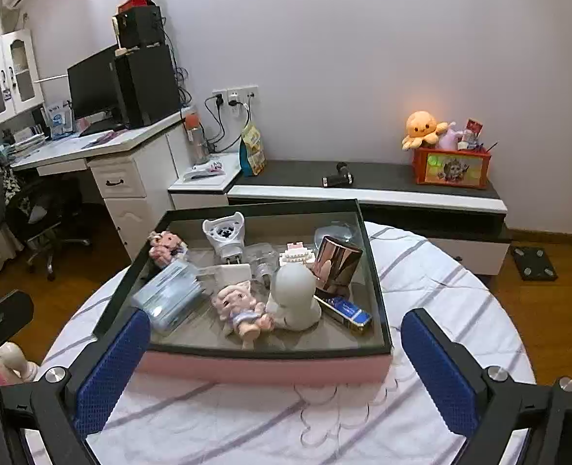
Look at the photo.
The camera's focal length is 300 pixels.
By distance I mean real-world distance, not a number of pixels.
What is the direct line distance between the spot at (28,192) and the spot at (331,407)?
193.0 centimeters.
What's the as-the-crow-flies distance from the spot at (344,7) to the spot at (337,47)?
19.0 centimeters.
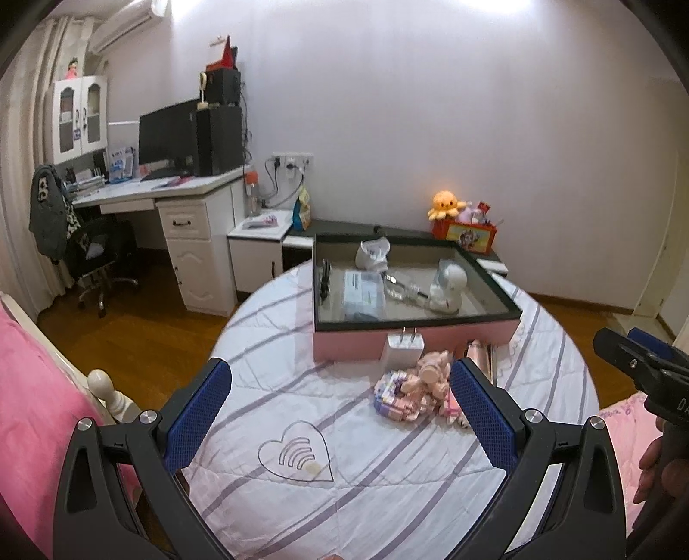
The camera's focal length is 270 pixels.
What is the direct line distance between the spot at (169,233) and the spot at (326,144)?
94.5 centimeters.
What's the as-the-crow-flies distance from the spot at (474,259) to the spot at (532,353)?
18.9 centimeters.
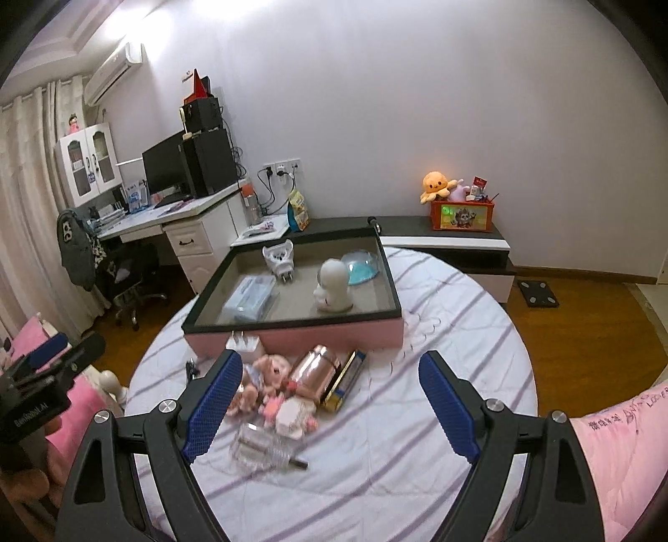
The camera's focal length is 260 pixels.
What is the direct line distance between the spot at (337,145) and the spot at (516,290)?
137.4 centimeters.
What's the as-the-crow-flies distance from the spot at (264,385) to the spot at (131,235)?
165.1 centimeters.
